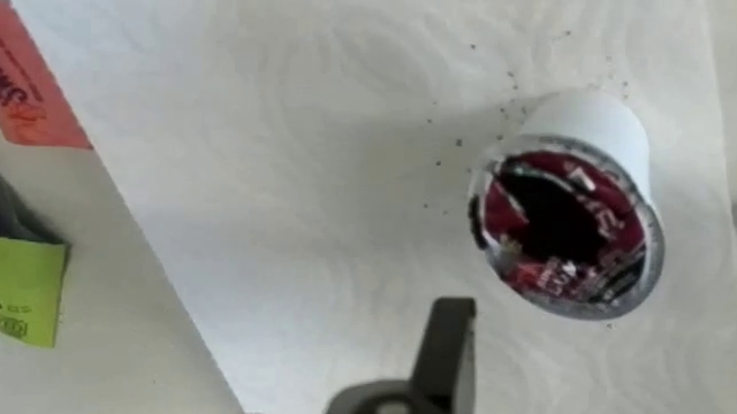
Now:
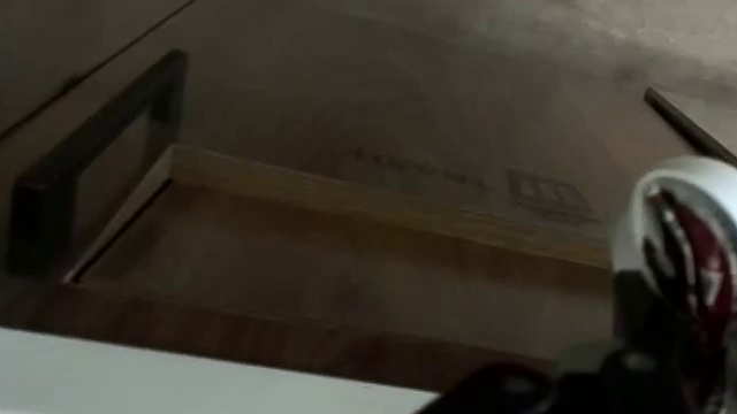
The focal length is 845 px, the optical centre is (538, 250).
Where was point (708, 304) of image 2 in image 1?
moved
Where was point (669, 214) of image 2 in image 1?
moved
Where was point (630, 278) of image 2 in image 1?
on the gripper
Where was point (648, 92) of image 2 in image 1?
out of view
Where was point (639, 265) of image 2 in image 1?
moved
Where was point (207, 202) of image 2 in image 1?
out of view
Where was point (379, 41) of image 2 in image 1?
out of view
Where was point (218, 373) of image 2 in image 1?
out of view
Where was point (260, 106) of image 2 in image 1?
out of view
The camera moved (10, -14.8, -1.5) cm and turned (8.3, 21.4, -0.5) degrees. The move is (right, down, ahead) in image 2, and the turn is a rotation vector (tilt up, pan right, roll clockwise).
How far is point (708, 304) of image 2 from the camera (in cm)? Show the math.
Match in image 1: it moved, so can't triangulate
Depth by eye ≈ 15.5 cm
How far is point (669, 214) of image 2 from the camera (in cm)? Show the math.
Match in image 1: it moved, so can't triangulate
Depth by eye ≈ 15.6 cm
